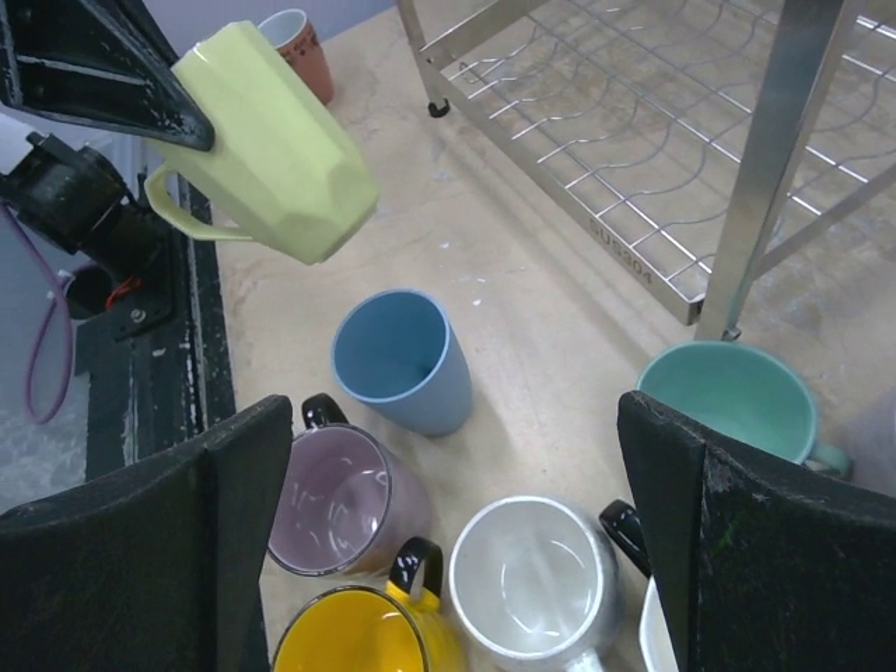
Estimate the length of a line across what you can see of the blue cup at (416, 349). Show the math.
True size ≈ 7.4 cm
Edges: (378, 412), (441, 310)
Apparent size = sqrt((441 - 378)^2 + (412 - 310)^2) = 120 px
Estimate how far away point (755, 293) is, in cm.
39.8
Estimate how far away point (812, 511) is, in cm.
6.8
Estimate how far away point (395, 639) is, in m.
0.327
